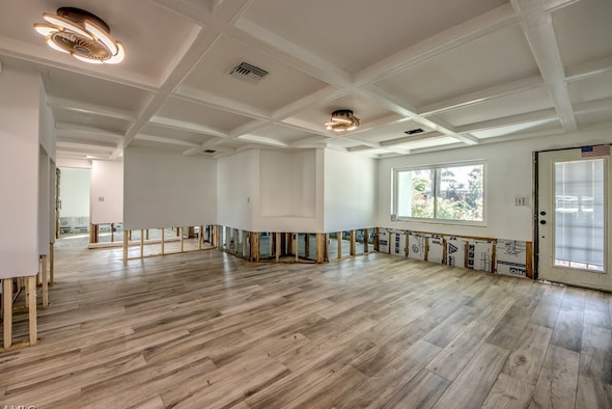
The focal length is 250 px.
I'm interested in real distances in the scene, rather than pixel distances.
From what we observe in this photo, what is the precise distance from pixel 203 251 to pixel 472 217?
6.59m

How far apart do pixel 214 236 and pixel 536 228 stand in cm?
756

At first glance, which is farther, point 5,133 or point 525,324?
point 525,324

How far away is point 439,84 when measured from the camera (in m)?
2.77

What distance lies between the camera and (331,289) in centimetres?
407

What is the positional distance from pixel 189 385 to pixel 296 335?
1085 mm

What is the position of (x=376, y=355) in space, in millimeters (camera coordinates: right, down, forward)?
(641, 1399, 2361)

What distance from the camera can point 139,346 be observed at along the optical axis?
7.85 ft

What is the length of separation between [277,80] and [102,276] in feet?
15.6

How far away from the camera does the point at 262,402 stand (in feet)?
5.84

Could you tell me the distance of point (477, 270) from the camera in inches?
211

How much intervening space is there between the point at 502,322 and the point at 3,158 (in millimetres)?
5495

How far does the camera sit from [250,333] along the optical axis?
2.67m

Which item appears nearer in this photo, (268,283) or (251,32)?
(251,32)

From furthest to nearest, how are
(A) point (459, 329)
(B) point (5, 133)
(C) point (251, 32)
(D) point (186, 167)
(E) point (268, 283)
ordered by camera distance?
(D) point (186, 167), (E) point (268, 283), (A) point (459, 329), (B) point (5, 133), (C) point (251, 32)

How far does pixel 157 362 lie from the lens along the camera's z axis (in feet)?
7.09

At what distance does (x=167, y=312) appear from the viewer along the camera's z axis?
311cm

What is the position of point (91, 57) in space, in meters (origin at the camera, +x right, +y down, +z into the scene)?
(-1.71, -1.17, 1.91)

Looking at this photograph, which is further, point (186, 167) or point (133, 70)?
point (186, 167)

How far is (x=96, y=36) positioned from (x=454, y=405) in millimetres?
3618

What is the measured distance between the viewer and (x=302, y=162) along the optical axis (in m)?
6.16

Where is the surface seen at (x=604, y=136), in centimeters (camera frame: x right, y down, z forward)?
(476, -109, 419)

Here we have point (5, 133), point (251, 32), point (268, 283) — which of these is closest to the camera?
point (251, 32)
